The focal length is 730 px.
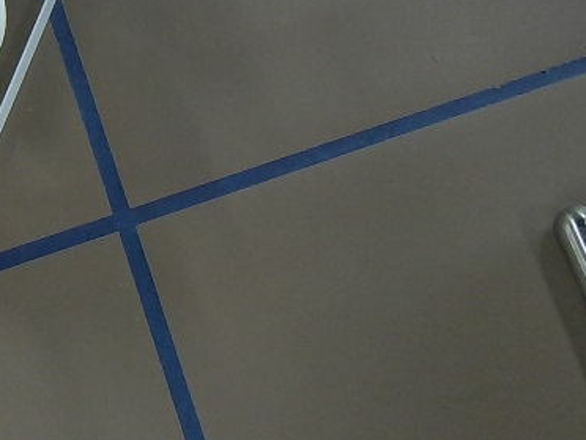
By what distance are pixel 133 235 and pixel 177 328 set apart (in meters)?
0.057

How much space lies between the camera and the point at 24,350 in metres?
0.387

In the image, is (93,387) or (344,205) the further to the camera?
(344,205)

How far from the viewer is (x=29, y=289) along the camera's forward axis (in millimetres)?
393

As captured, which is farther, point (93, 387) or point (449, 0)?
point (449, 0)

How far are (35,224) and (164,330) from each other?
9.3cm

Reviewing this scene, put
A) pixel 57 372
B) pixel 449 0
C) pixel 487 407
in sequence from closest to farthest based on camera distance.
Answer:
pixel 57 372
pixel 487 407
pixel 449 0

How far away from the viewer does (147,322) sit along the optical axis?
400 millimetres

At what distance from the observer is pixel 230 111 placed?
16.72 inches

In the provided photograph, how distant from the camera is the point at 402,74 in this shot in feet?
1.454

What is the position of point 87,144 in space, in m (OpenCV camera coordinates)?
(-0.118, -0.043, 0.409)

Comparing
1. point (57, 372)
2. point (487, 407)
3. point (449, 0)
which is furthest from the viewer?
point (449, 0)

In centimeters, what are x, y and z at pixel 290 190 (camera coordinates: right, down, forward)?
(-0.2, -1.7, 42.2)

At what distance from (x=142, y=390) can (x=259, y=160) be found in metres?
0.143

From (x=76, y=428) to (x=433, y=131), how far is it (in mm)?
260

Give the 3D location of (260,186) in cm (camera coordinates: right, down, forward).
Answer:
(-1.9, -1.9, 42.0)

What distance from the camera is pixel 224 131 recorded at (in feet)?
1.385

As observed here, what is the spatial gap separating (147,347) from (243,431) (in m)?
0.067

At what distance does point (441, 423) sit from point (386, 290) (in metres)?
0.075

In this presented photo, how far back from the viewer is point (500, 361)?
0.425 m

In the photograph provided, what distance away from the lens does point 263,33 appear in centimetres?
43.5

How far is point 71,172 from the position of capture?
1.330 ft
